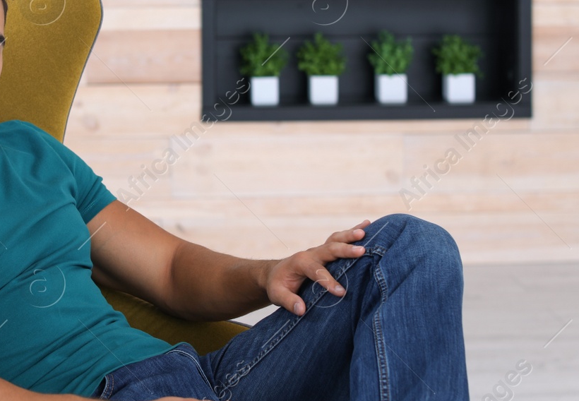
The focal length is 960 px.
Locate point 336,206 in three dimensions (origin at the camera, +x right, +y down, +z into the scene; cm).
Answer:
(17, 2, 357)

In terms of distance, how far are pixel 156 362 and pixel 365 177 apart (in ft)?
7.61

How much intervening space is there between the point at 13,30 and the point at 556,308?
84.7 inches

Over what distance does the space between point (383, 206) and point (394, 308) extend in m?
2.37

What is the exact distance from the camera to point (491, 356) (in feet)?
9.10

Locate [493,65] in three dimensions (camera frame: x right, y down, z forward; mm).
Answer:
(798, -536, 3882)

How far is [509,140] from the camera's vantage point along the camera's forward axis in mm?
3657

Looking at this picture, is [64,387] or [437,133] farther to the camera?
[437,133]

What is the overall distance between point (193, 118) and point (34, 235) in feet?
6.88

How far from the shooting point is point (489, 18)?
3853 mm

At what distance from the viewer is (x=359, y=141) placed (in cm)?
357

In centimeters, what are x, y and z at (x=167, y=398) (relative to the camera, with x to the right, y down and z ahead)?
(-15, 24, 116)

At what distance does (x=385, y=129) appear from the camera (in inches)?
141

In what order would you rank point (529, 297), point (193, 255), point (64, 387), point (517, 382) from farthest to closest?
point (529, 297) > point (517, 382) > point (193, 255) > point (64, 387)

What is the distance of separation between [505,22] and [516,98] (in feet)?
1.07

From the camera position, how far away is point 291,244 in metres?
3.54

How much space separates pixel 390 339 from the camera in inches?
47.1

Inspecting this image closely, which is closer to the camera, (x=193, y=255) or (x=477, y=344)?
(x=193, y=255)

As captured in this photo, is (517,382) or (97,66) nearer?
(517,382)

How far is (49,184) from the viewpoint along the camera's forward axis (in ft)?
4.81

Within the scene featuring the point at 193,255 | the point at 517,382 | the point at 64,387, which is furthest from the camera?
the point at 517,382

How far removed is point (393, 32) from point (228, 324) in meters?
2.41

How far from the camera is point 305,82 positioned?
12.4 feet
